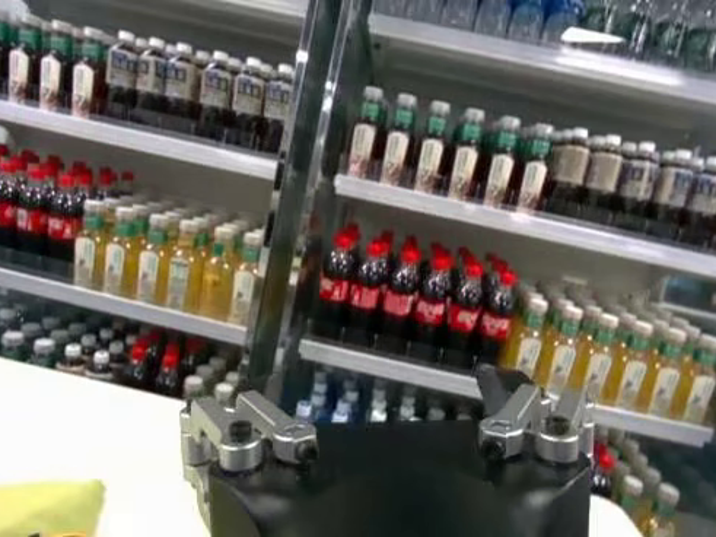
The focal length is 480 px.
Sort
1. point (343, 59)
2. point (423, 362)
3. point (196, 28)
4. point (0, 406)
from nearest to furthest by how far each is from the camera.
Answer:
point (0, 406)
point (343, 59)
point (423, 362)
point (196, 28)

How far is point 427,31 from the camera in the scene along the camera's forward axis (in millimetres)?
966

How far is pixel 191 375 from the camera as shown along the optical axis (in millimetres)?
1125

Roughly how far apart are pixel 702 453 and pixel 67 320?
5.142 feet

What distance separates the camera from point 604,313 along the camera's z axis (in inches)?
41.51

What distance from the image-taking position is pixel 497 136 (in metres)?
0.996

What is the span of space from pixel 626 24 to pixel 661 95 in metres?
0.167

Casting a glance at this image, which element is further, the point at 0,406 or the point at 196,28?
the point at 196,28

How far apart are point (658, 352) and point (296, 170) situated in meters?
0.831

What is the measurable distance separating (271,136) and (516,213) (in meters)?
0.534

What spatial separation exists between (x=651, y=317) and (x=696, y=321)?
161 millimetres

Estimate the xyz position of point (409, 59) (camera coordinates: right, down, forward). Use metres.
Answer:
(0.116, -0.472, 1.091)

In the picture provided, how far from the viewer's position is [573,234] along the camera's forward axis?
0.960 metres

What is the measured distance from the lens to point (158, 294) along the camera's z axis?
1066 millimetres

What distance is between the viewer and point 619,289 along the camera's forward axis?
1280mm

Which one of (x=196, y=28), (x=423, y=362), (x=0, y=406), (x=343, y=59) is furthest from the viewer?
(x=196, y=28)

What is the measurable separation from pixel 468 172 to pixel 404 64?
33.8 cm

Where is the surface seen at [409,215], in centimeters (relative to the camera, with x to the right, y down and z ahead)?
(13.3, -13.8, 126.0)

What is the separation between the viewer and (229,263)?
106.0 centimetres

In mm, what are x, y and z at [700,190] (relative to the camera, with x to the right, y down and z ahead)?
(694, -158, 955)

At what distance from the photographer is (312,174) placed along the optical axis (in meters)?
0.918

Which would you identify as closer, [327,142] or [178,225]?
[327,142]

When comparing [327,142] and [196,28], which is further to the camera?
[196,28]
